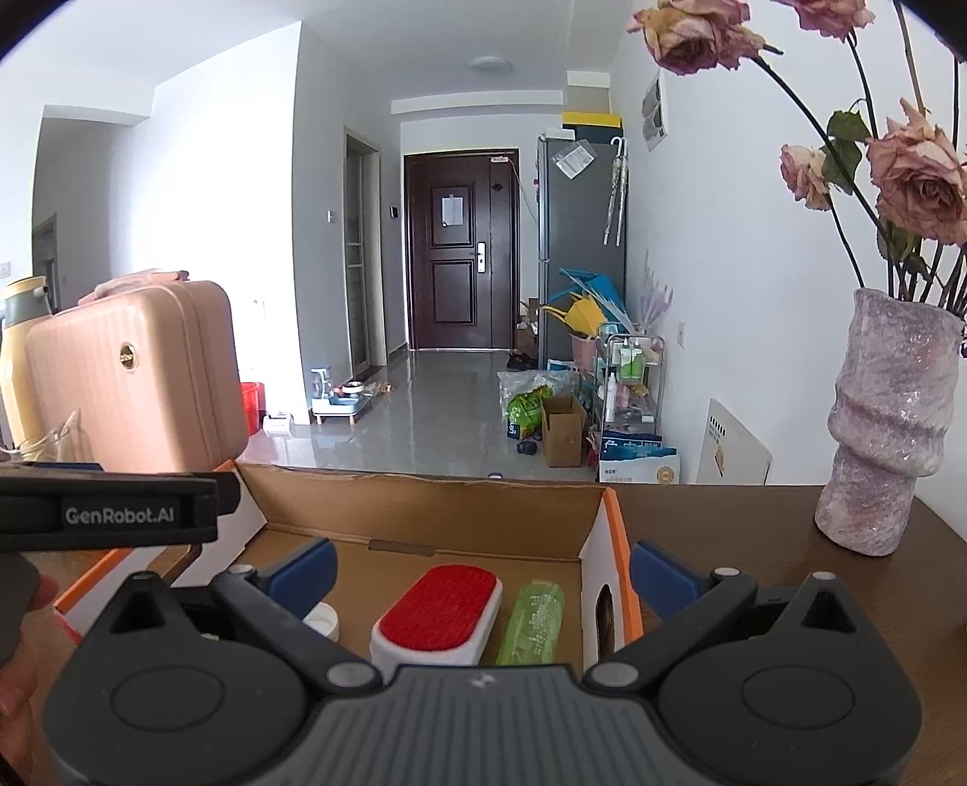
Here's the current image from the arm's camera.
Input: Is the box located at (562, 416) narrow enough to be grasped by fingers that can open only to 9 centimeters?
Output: no
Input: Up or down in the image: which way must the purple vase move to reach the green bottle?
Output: down
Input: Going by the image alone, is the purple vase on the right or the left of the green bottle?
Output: right
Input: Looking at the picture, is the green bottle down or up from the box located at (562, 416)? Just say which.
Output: down
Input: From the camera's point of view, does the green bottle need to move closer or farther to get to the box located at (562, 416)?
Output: farther
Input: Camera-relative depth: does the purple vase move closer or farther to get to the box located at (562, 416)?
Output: farther
